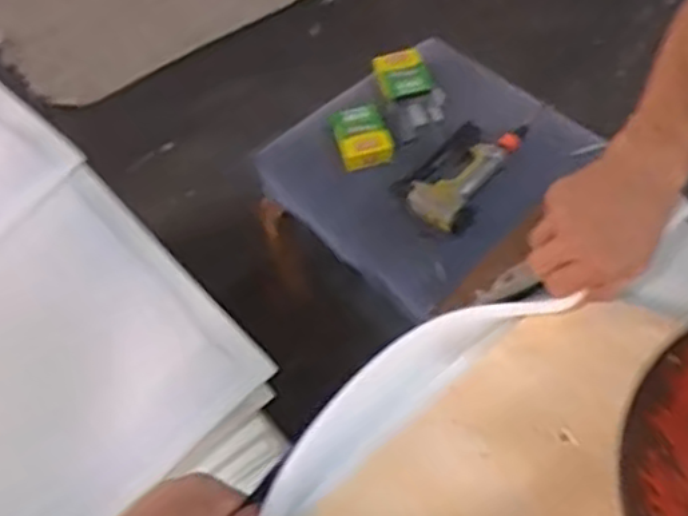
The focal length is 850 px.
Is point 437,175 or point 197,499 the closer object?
point 197,499

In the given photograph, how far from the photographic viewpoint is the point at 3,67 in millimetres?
2716

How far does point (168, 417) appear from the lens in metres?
1.285

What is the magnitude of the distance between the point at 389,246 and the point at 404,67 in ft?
1.040

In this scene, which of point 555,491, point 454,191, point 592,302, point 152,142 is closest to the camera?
point 555,491

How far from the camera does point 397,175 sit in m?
1.399

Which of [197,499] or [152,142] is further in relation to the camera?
[152,142]

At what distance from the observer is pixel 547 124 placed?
1.349 metres

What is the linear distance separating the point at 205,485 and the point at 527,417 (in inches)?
8.97

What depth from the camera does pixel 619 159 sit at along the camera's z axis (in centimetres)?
60.6

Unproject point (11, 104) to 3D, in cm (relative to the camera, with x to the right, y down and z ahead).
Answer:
(-59.6, -27.6, 155.1)

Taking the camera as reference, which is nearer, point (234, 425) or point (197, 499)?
point (197, 499)

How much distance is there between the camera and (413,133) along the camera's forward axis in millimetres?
1400

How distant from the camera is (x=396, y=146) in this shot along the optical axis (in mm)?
1392

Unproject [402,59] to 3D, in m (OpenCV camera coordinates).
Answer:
(0.102, -0.345, 1.449)

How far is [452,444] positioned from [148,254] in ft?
2.841

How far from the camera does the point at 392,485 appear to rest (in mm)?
584

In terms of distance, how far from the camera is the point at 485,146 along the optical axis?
133.2 cm

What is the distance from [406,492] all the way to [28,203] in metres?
1.033

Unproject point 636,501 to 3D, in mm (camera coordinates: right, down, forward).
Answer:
(98, 81, 281)

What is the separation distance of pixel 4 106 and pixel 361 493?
122.1cm

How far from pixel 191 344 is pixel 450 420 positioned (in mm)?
769

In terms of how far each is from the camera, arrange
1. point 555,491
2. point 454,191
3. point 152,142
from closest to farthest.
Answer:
point 555,491
point 454,191
point 152,142
